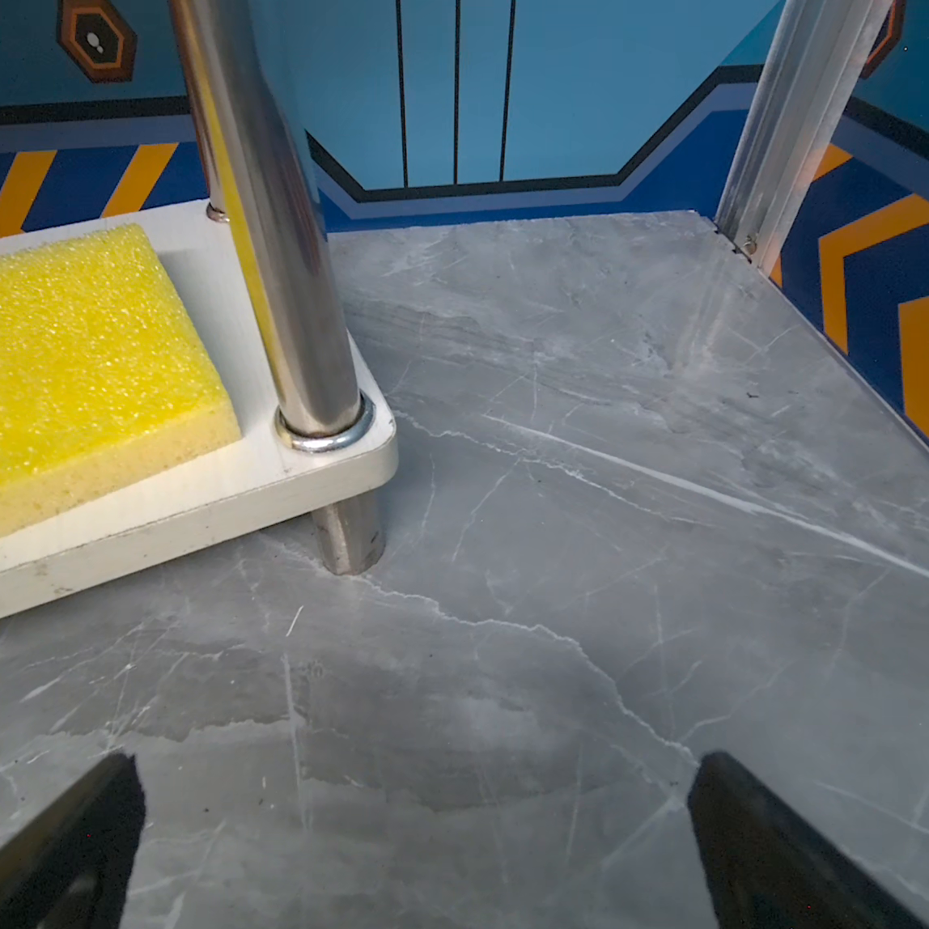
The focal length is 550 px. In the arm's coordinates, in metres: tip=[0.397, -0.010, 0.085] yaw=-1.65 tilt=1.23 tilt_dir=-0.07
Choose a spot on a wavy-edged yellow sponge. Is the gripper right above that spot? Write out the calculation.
Wavy-edged yellow sponge: at (82, 396)
Where the gripper would land: (425, 872)
Error right in the image ≈ -0.091 m
Error up in the image ≈ 0.088 m
Image right, in the arm's axes = (cos(yaw), sin(yaw)) = (cos(-1.65), sin(-1.65)) = (-0.079, -0.997)
Image up, in the arm's axes = (-sin(yaw), cos(yaw)) = (0.997, -0.079)
Move = error right × image right + error up × image up = -0.091 × (-0.079, -0.997) + 0.088 × (0.997, -0.079) = (0.095, 0.084) m
Goal = tip + move = (0.397, -0.010) + (0.095, 0.084) = (0.492, 0.074) m
Distance to move = √(0.095² + 0.084²) = 0.127 m
Lined up (within 0.02 m)? 0.127 ≥ 0.02, so no
